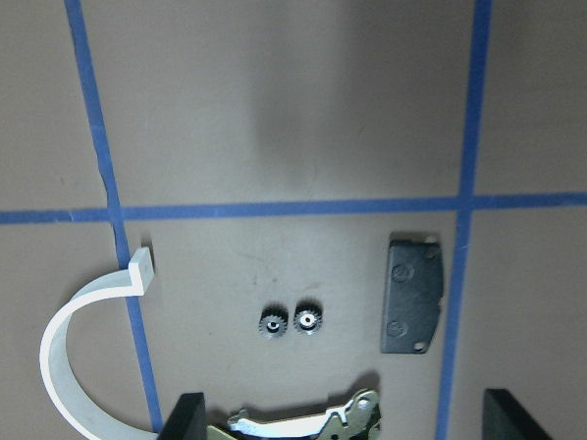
### How long is a straight line from the fingertips to the gear seen at x=274, y=321?
approx. 179 mm

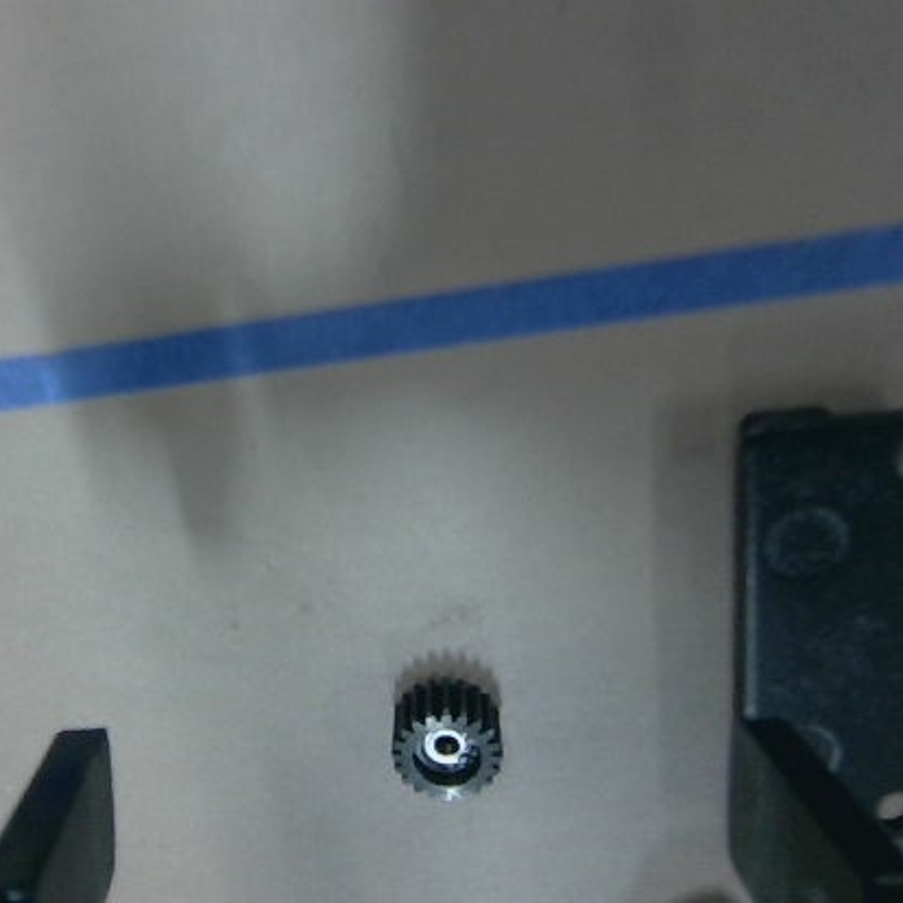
### How long is a straight line from the fingertips to the gear seen at x=448, y=744?
approx. 43 mm

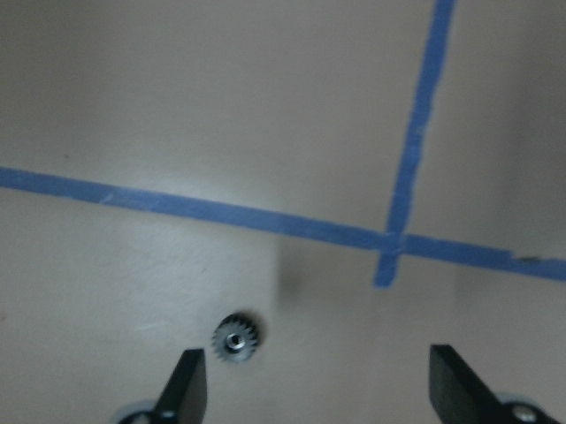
### How long is a straight line from the fingertips to the gear seen at x=234, y=339?
approx. 53 mm

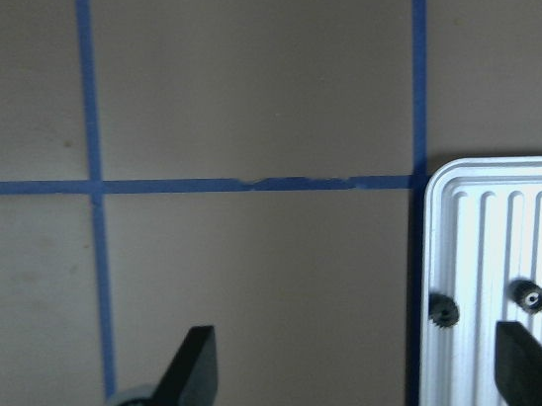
### How long is a straight line from the fingertips to the gear seen at x=442, y=307?
approx. 197 mm

